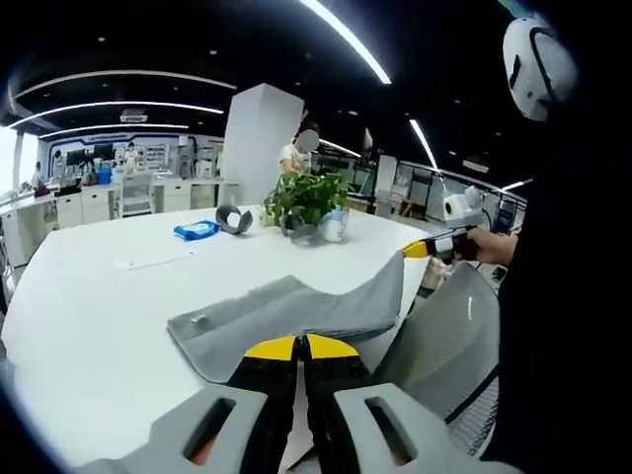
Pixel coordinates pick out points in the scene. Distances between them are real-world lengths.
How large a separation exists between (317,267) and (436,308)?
15.22 inches

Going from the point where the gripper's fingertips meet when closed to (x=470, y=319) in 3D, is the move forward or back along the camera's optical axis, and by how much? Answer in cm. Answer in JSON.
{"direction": "forward", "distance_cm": 9.1}

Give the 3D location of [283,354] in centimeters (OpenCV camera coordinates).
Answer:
(-1.1, 5.3, 8.6)

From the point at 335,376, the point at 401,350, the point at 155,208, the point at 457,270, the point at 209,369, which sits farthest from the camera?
the point at 155,208

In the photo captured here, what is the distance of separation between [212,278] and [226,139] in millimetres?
4160

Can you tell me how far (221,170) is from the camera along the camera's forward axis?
384.6cm

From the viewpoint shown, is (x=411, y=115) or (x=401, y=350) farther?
(x=411, y=115)

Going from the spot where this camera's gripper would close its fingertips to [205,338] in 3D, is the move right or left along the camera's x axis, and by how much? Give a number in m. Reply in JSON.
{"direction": "left", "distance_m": 0.165}

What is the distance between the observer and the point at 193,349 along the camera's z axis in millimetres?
259

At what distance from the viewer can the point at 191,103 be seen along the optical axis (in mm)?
3707

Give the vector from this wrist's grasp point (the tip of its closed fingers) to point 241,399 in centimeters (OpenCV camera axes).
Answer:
(-1.8, -0.1, -7.5)

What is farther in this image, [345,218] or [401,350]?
[345,218]

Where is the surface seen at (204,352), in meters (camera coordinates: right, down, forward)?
(-0.159, 0.172, 0.259)

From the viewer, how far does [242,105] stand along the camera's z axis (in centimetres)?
334.1

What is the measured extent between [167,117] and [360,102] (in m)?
5.451

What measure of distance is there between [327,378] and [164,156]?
708.0 centimetres

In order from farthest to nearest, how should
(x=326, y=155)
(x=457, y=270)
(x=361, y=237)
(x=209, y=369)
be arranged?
1. (x=326, y=155)
2. (x=361, y=237)
3. (x=457, y=270)
4. (x=209, y=369)

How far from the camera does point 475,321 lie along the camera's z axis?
200mm

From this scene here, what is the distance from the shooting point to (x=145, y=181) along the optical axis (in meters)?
2.029

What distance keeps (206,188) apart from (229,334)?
3885 mm

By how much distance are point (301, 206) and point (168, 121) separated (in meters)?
6.511

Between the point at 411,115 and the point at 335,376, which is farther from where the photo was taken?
the point at 411,115

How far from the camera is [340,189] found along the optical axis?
37.45 inches

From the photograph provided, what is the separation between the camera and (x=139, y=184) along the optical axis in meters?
1.972

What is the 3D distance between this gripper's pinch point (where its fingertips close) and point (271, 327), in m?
0.242

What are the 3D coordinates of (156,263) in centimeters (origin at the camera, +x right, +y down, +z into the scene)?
(-43.2, 6.6, 47.9)

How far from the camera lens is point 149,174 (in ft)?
6.729
